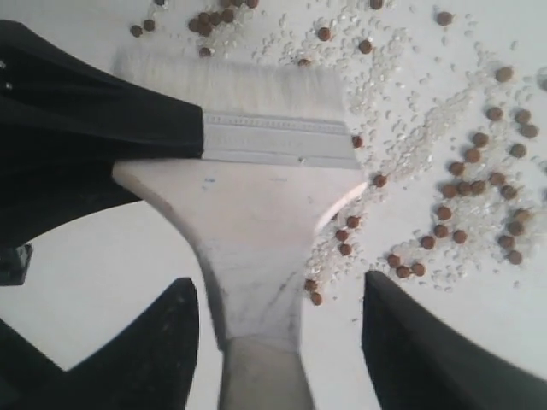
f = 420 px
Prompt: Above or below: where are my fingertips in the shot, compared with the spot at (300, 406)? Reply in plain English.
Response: The fingertips appear above the spot at (300, 406) in the shot.

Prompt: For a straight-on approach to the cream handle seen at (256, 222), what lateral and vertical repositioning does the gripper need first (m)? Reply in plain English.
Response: Pointing the fingers straight at the cream handle seen at (256, 222) calls for a shift of 0.006 m left and 0.020 m up.

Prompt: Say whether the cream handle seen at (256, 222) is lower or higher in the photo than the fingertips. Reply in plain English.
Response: In the photo, the cream handle seen at (256, 222) appears higher than the fingertips.

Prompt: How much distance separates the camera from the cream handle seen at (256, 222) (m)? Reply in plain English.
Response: From the viewpoint of this photo, the cream handle seen at (256, 222) is 0.127 m away.

